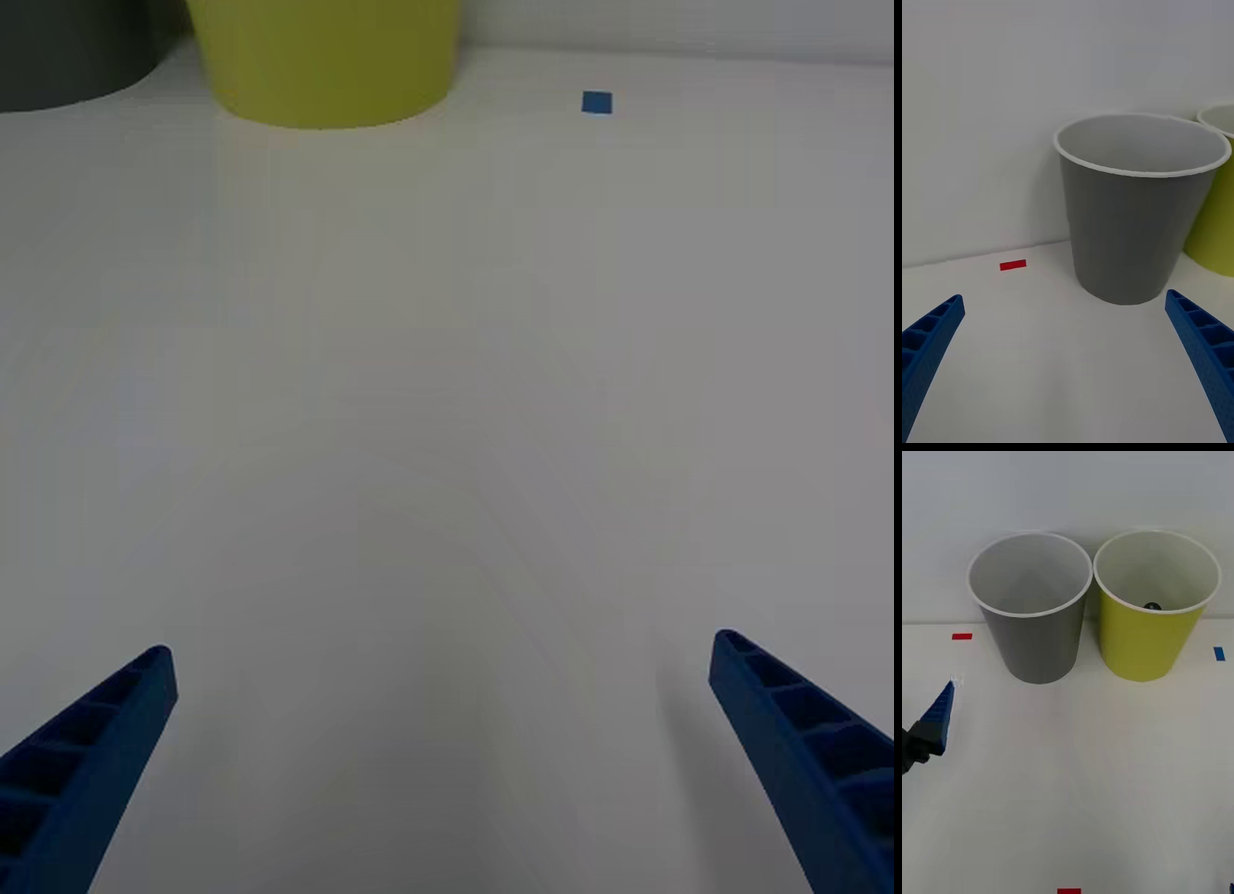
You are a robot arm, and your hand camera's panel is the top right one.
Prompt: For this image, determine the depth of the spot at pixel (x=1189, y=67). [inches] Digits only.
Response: 15.9

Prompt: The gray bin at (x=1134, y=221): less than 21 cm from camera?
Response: No

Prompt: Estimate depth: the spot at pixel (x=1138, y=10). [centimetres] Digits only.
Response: 34.6

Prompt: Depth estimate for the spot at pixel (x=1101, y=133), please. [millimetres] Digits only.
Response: 418

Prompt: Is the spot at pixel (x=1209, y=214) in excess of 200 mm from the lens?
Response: Yes

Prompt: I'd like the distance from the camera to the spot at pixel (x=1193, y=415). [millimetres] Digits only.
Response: 290

